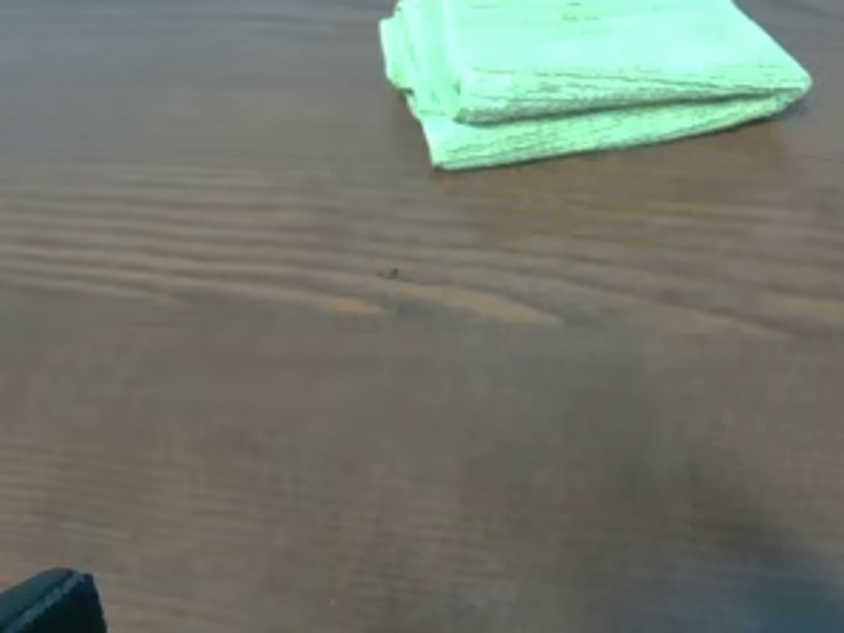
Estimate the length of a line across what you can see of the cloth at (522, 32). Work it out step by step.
True size ≈ 15.4 cm
Edge pixels: (386, 52), (733, 2)
Size in pixels = sqrt((733 - 386)^2 + (52 - 2)^2) = 351 px
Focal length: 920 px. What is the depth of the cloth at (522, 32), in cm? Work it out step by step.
Depth = focal length * true size / size in pixels = 920 * 15.4 / 351 = 40.4 cm
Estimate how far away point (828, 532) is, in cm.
25.2
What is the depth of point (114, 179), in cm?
38.2
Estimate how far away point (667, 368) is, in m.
0.296
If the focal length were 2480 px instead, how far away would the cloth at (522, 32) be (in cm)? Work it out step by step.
Depth = focal length * true size / size in pixels = 2480 * 15.4 / 351 = 108.8 cm
